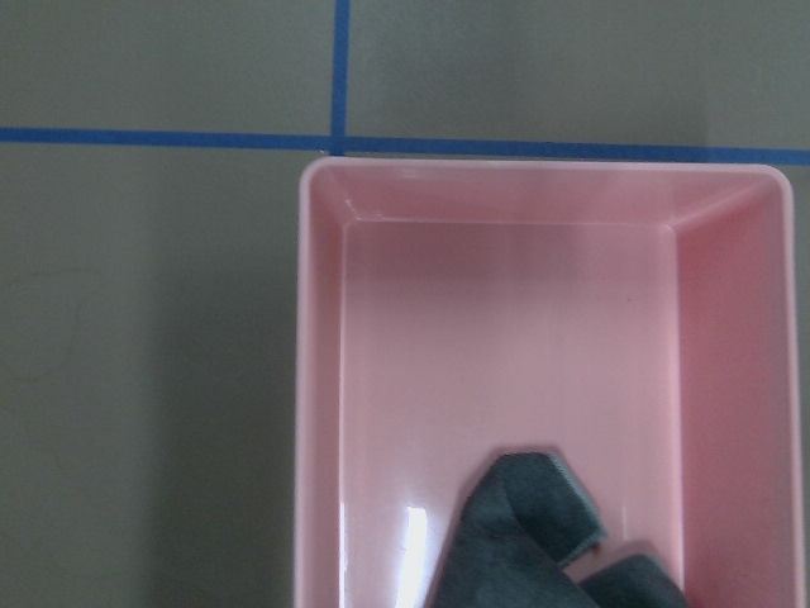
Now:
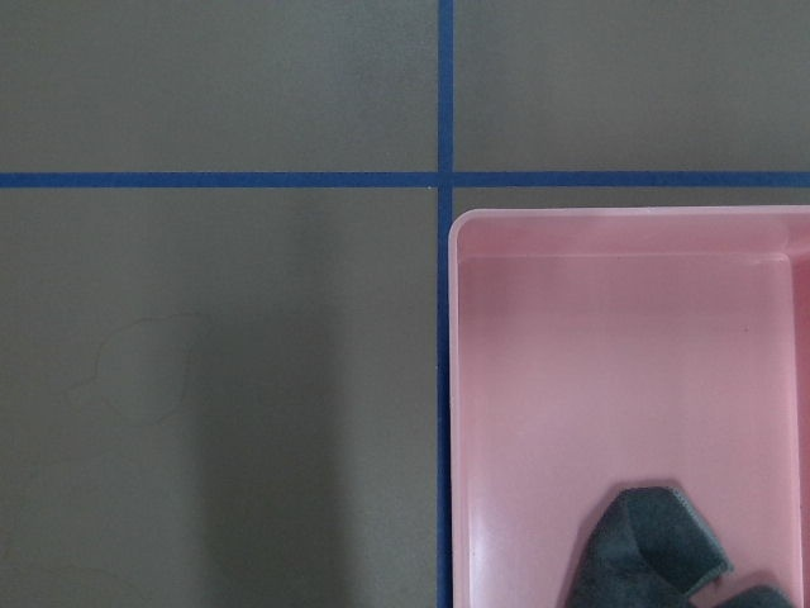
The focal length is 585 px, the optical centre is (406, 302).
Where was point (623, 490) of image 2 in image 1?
[502, 455]
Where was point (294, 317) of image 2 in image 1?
[182, 275]
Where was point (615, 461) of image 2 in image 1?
[496, 427]
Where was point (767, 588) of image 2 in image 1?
[643, 556]
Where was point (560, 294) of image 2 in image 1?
[447, 259]
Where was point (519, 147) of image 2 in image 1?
[412, 114]
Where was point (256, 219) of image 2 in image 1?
[148, 178]
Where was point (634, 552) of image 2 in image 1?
[508, 516]
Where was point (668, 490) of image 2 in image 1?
[546, 455]
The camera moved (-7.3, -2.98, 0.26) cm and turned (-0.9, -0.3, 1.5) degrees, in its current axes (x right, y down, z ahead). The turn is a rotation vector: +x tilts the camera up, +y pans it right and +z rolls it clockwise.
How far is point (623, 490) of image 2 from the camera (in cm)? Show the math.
Match in image 1: (502, 455)
Lens distortion: small
Corrected for the turn = (502, 455) rotated by (0.9, 0.3, -1.5) degrees = (509, 443)
Shift in x = 509 - 623 = -114 px
Pixels from centre = 509 - 406 = 103 px
Depth = (focal length · move right - pixels from centre · move ahead) / shift = (585 · (-7.3) - 103 · 0.26) / (-114) = (-4270.5 - 26.78) / (-114) = -4297.28 / (-114) = 37.7 cm
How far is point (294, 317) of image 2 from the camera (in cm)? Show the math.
Match in image 1: (182, 275)
Lens distortion: small
Corrected for the turn = (182, 275) rotated by (0.9, 0.3, -1.5) degrees = (185, 272)
Shift in x = 185 - 294 = -109 px
Pixels from centre = 185 - 406 = -221 px
Depth = (focal length · move right - pixels from centre · move ahead) / shift = (585 · (-7.3) - (-221) · 0.26) / (-109) = (-4270.5 - (-57.46)) / (-109) = -4213.04 / (-109) = 38.7 cm
